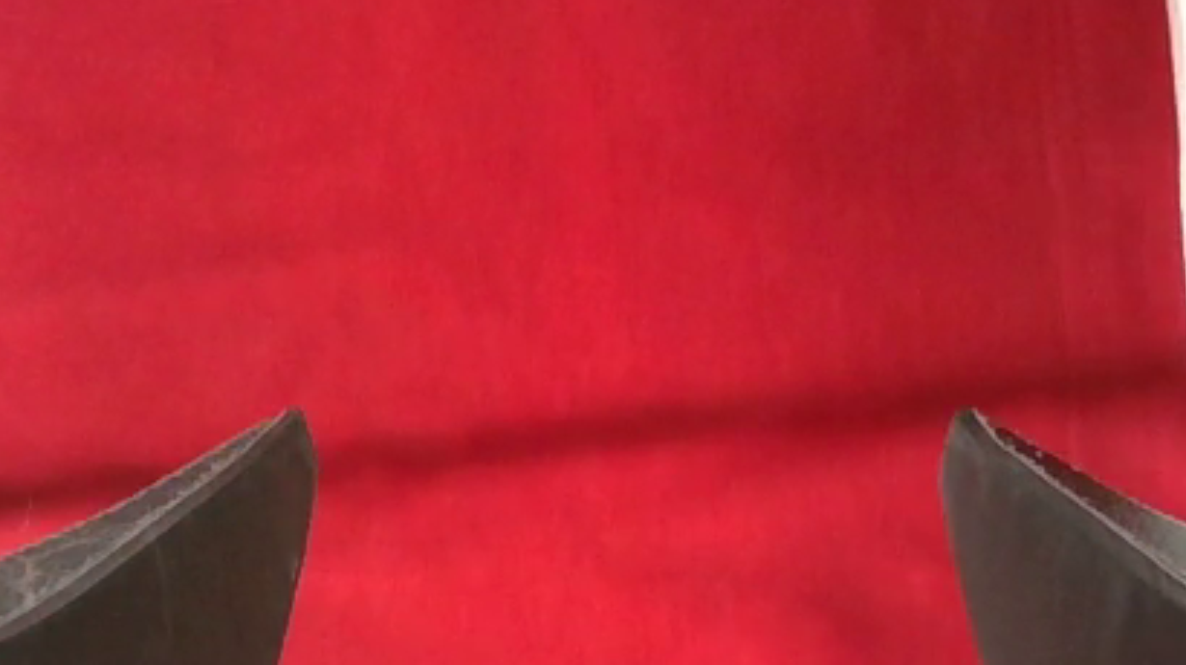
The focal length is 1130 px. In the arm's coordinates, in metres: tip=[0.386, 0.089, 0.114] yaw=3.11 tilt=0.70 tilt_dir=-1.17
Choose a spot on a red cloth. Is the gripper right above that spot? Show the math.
Red cloth: at (588, 59)
Spot straight below the gripper: (782, 284)
Offset right in the image: about -0.042 m
Offset up in the image: about 0.047 m
Image right, in the arm's axes = (cos(yaw), sin(yaw)) = (cos(3.11), sin(3.11)) = (-1.000, 0.032)
Image up, in the arm's axes = (-sin(yaw), cos(yaw)) = (-0.032, -1.000)
Move = offset right * image right + offset up * image up = -0.042 * (-1.000, 0.032) + 0.047 * (-0.032, -1.000) = (0.040, -0.048) m
New position = tip + move = (0.386, 0.089) + (0.040, -0.048) = (0.426, 0.041) m
Distance to move = sqrt(0.040^2 + (-0.048)^2) = 0.062 m
Lined up (within 0.02 m)? 0.062 >= 0.02, so no
